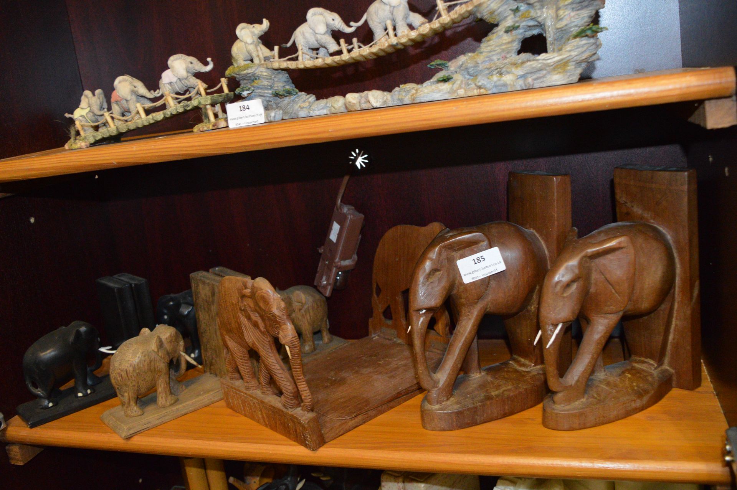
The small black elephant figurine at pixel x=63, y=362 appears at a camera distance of 88.9 cm.
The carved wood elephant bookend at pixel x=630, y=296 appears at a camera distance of 73.7 cm.
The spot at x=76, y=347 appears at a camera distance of 89.7 cm.
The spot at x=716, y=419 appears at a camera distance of 73.5 cm.
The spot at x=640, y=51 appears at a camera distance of 82.9 cm.
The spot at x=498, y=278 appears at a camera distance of 76.0 cm.
